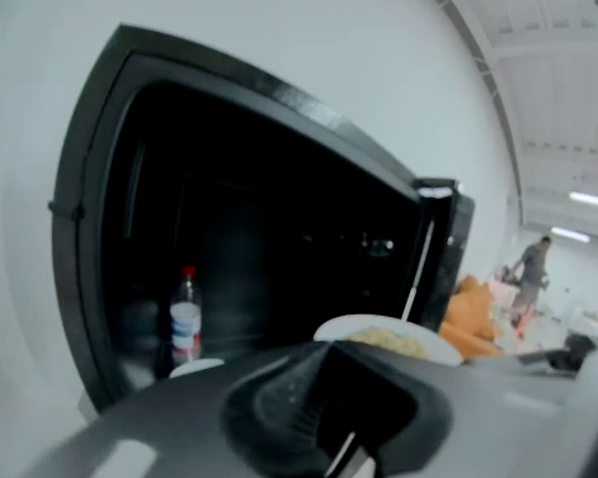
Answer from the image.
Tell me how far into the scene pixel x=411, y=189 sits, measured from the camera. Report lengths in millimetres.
About 210 mm from the camera.
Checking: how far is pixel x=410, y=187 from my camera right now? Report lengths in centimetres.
20.8 cm, roughly.
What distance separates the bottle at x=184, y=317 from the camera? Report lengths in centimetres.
I'd estimate 34.4 cm.
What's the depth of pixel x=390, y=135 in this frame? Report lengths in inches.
Its depth is about 24.7 in.
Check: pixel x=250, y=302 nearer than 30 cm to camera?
no
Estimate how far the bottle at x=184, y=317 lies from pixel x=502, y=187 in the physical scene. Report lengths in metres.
Just about 3.143 m.
